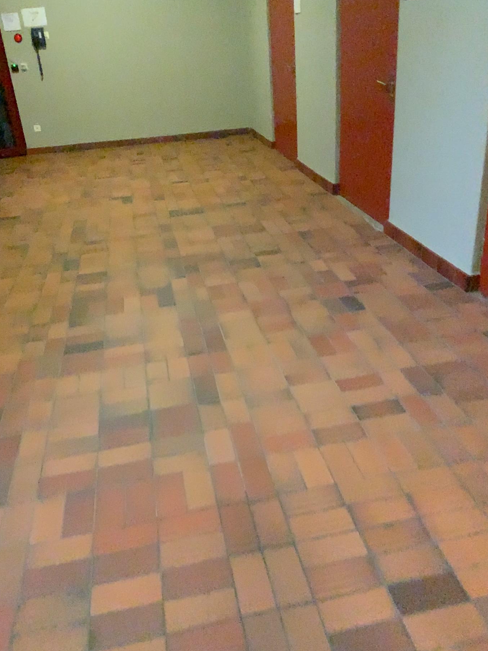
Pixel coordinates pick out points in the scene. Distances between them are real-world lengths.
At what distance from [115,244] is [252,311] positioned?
5.42ft

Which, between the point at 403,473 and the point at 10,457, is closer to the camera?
the point at 403,473

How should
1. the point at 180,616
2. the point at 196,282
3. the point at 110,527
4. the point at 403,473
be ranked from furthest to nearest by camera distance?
1. the point at 196,282
2. the point at 403,473
3. the point at 110,527
4. the point at 180,616

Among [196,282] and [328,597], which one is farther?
[196,282]

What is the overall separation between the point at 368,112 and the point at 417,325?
2.06 metres

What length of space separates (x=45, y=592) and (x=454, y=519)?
1237mm

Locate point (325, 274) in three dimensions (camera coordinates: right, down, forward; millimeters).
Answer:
(513, -323, 3595)

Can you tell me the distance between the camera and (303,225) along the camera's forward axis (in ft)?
14.7

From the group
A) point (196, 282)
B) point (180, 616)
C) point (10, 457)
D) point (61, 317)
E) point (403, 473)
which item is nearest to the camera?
point (180, 616)

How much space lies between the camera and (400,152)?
377cm

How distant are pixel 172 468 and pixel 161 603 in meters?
0.55

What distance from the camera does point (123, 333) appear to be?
3.03m

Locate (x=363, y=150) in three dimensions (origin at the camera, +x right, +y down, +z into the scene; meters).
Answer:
(0.93, -1.36, 4.43)

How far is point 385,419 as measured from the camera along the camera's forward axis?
225cm

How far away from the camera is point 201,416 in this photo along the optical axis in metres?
2.34

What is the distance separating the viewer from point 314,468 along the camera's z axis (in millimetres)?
2031

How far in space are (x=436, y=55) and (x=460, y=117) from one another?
0.43 meters

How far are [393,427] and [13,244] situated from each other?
3492mm

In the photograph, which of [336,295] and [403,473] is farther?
[336,295]

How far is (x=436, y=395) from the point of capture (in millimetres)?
2373

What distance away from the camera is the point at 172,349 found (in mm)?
2847

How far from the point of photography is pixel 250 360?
8.93 feet

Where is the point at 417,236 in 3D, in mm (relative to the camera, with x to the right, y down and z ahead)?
(1133, -582, 3738)
